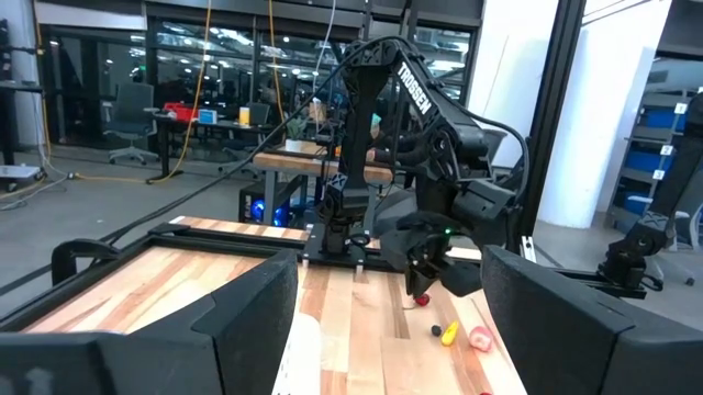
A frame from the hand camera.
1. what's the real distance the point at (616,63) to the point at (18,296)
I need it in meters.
Around 6.081 meters, point to point.
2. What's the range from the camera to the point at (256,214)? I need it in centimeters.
Roughly 282.2 centimeters.
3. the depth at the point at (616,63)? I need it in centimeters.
I'd say 438.0 centimeters.
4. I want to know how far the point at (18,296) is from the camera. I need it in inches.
74.9 inches.
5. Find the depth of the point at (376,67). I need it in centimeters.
Looks like 59.3 centimeters.
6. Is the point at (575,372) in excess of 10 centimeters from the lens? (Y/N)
N
